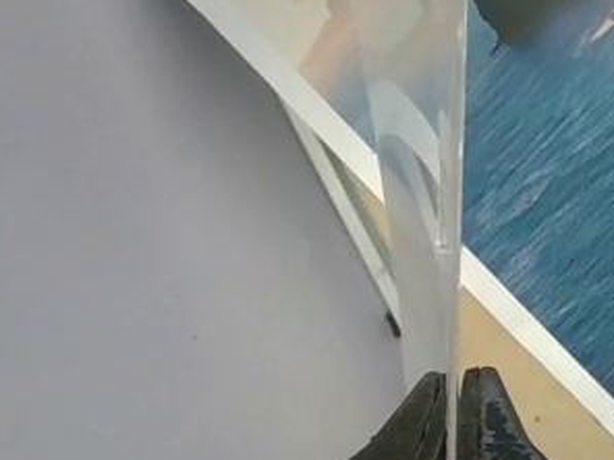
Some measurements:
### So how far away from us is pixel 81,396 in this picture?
I'd say 380 millimeters.

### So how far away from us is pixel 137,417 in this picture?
I'd say 396 millimeters.

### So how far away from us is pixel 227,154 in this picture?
I'd say 486 millimeters.

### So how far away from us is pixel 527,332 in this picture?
I'd say 437 millimeters.

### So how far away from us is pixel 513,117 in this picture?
I'd say 406 millimeters.

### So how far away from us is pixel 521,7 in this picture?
I'd say 388 millimeters.

